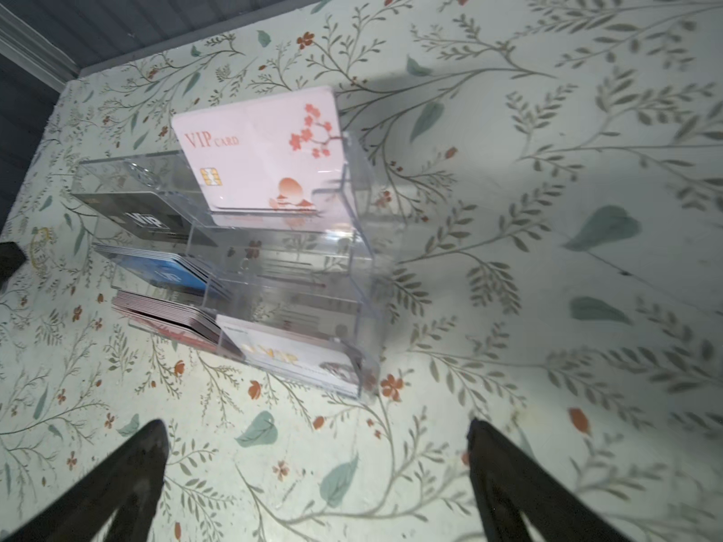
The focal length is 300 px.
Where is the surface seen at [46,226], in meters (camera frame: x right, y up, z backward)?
(-0.432, 0.056, -0.359)

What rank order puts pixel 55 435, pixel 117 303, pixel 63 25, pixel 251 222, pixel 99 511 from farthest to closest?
pixel 63 25 > pixel 55 435 > pixel 117 303 > pixel 251 222 > pixel 99 511

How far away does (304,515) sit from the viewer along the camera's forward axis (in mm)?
178

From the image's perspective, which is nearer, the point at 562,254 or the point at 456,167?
the point at 562,254

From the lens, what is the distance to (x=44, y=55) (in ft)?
1.459

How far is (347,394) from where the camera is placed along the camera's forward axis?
0.607 ft

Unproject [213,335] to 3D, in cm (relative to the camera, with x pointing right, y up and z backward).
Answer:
(-9.6, -3.9, -18.5)

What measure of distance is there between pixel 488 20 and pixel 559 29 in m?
0.045

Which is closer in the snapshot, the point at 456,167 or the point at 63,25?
the point at 456,167

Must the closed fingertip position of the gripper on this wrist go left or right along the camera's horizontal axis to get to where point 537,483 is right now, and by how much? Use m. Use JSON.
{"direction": "right", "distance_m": 0.054}

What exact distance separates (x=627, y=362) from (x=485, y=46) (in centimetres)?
19.5

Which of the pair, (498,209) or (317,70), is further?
(317,70)

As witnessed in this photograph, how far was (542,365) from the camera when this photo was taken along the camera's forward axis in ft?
0.541

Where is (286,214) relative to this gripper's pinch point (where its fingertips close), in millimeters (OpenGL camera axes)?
(-21, 73, -44)

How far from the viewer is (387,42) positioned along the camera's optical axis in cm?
24.6

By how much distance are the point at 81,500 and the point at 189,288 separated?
158 millimetres

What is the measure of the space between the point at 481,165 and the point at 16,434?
0.500 meters

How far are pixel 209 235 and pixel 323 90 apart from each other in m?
0.109

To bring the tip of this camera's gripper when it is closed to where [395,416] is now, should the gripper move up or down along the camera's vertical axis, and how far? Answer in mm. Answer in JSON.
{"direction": "down", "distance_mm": 28}

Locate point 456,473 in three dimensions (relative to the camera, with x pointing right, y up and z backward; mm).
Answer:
(46, -95, -163)

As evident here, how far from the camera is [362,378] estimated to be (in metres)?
0.165

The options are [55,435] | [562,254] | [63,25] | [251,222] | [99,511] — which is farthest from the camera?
[63,25]

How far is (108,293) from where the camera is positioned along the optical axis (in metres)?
0.284

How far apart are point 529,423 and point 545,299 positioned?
58mm

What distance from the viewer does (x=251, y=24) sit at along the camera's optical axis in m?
0.313

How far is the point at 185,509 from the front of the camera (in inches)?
7.91

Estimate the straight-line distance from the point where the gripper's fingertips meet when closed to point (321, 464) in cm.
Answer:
10.7
